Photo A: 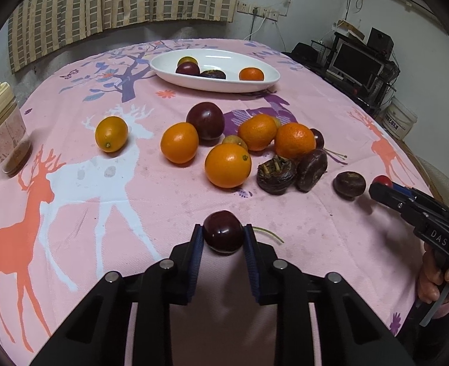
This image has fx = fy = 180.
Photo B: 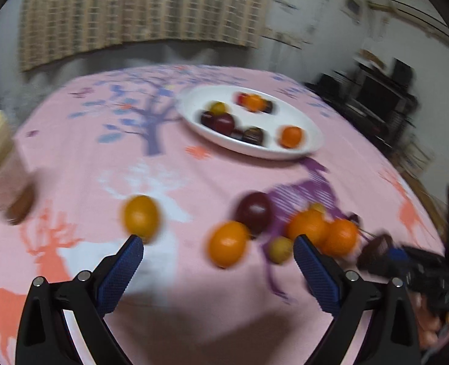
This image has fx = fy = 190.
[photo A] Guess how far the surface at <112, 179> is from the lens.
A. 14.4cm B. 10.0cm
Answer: A. 14.4cm
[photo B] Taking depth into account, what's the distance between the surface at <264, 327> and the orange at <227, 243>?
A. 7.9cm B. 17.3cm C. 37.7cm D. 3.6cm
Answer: A. 7.9cm
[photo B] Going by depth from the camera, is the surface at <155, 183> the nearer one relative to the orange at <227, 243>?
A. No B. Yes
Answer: A. No
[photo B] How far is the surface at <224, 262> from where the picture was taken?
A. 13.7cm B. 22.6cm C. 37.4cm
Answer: A. 13.7cm
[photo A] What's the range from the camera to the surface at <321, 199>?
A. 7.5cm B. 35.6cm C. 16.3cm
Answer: C. 16.3cm
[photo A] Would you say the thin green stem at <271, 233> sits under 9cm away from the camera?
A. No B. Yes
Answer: A. No
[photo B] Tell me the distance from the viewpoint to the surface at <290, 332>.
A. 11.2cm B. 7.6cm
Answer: A. 11.2cm
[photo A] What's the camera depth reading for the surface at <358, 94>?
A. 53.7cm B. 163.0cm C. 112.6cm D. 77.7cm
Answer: D. 77.7cm
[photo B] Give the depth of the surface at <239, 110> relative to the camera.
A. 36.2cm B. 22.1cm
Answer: A. 36.2cm
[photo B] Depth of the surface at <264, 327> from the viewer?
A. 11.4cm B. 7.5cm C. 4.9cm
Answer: A. 11.4cm
